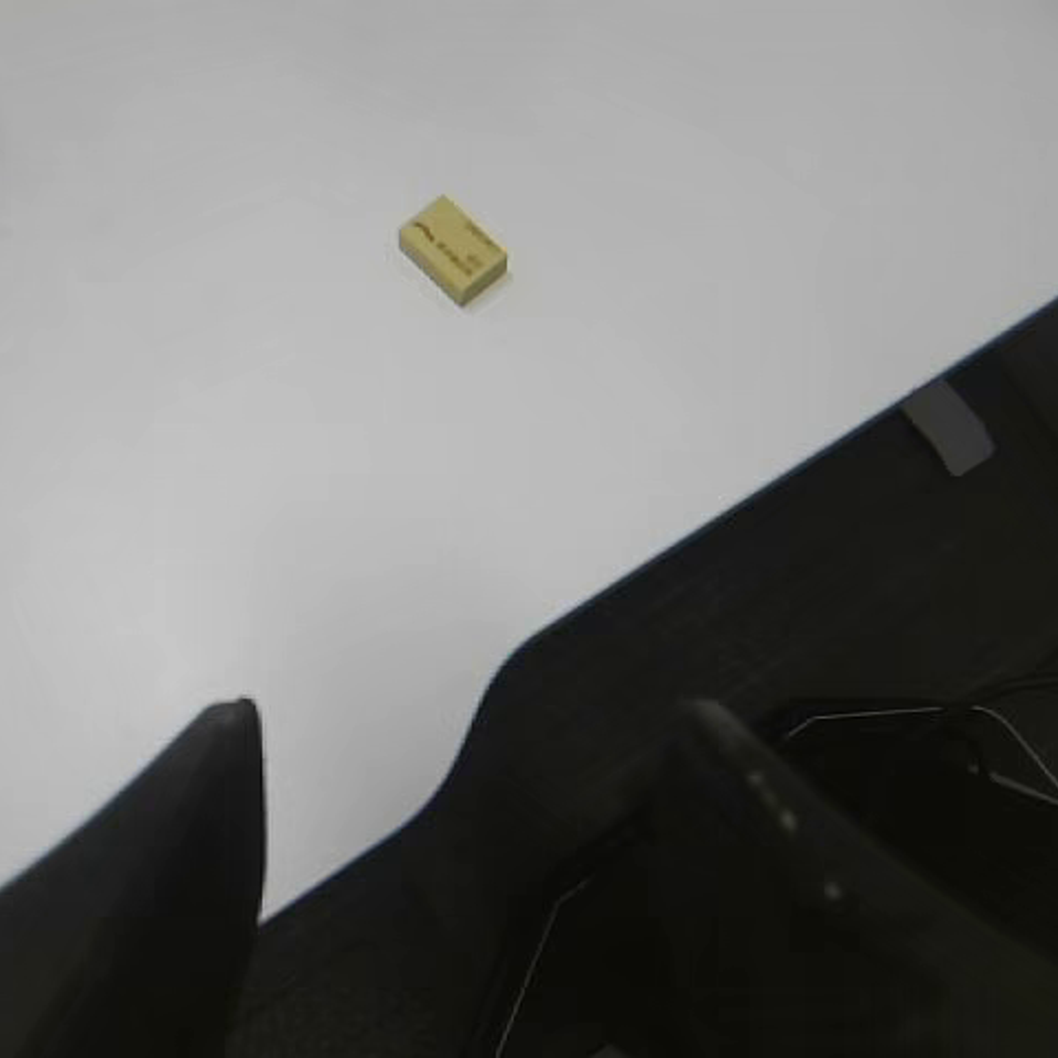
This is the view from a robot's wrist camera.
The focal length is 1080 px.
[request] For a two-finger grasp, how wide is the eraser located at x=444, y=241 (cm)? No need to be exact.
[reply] Approximately 2 cm
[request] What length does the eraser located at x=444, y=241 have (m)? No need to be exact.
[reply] Approximately 0.03 m
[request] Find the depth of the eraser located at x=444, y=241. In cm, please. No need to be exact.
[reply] Approximately 35 cm
